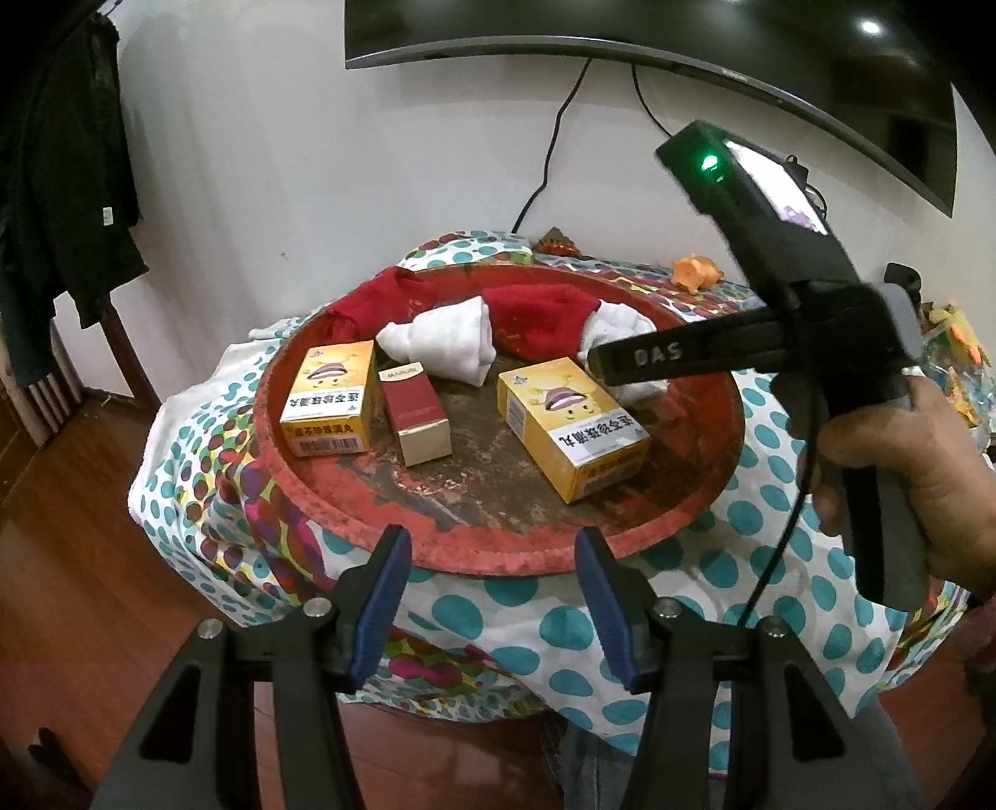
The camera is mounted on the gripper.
To spot the orange toy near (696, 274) near the beginning of an edge-to-edge sweep of the photo, should the sweep begin at the left or right edge?
right

As a diptych made by cutting this image in two, which panel shows the orange toy, right or left?
right

